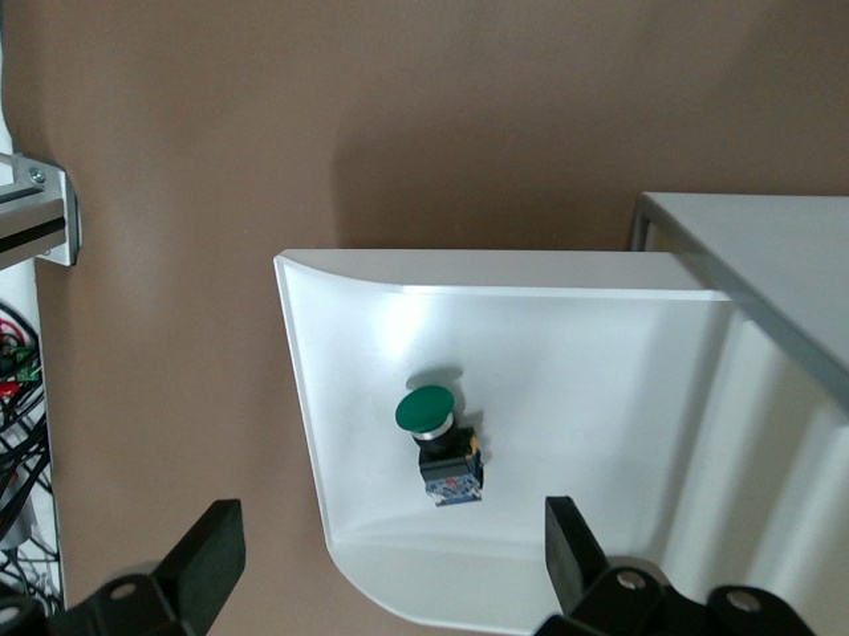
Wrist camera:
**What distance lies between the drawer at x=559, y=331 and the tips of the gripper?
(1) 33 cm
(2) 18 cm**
(2) 18 cm

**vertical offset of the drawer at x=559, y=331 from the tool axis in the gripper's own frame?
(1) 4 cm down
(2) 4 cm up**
(2) 4 cm up

